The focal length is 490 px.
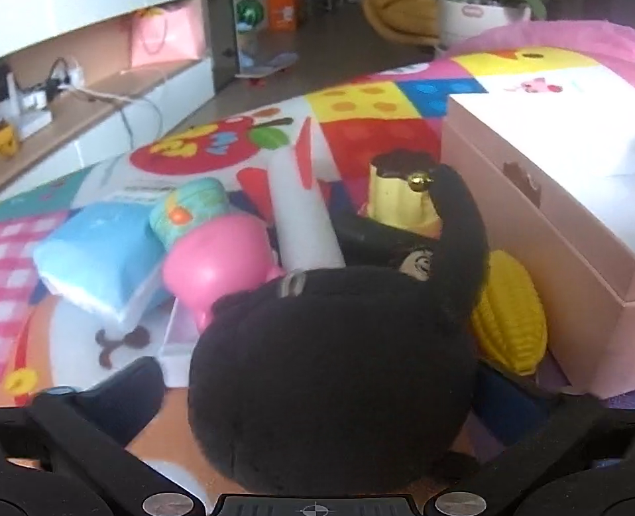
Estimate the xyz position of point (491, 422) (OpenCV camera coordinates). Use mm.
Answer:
(46, 43, 120)

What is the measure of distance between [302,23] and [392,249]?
173.94 inches

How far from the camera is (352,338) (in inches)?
4.84

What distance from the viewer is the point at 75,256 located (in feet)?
0.698

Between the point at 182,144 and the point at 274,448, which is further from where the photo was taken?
the point at 182,144

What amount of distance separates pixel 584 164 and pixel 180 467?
336 mm

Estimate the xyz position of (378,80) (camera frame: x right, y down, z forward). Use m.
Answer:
(0.067, -0.195, 0.522)

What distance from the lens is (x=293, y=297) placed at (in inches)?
5.08

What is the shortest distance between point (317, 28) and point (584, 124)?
392.7cm

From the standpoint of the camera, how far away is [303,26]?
4.055 meters

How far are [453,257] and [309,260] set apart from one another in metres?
0.095

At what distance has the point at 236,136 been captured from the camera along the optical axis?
0.408 meters

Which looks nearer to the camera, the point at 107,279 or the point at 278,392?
the point at 278,392

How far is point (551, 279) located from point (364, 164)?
7.93 inches

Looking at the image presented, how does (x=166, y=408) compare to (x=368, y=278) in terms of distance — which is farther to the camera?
(x=166, y=408)

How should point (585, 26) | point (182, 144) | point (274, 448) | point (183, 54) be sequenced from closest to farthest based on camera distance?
1. point (274, 448)
2. point (182, 144)
3. point (585, 26)
4. point (183, 54)

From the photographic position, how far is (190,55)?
83.17 inches

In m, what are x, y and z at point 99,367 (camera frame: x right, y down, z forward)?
(-0.099, 0.050, 0.208)

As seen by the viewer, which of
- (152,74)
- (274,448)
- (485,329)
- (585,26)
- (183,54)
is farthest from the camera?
(183,54)

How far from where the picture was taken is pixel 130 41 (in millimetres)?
2003

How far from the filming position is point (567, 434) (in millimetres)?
78

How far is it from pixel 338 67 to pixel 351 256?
2.671 m

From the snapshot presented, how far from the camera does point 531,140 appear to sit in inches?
12.65
